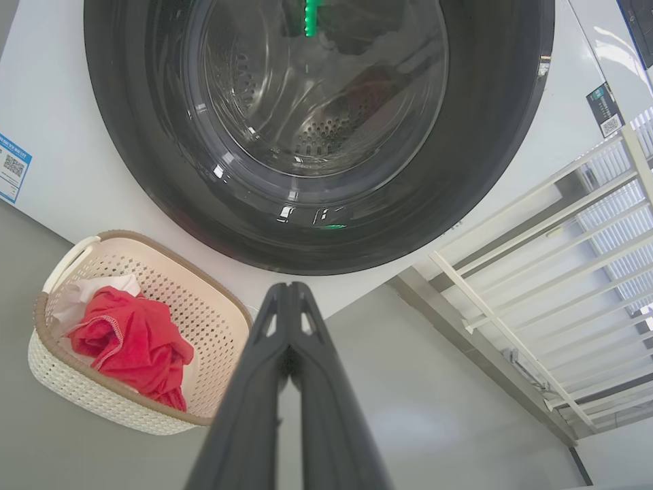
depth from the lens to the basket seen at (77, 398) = 37.7cm
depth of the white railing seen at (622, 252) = 158.3cm
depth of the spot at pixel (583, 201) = 147.9cm
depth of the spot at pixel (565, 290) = 172.8cm
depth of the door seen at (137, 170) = 39.4cm
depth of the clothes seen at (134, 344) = 36.0cm
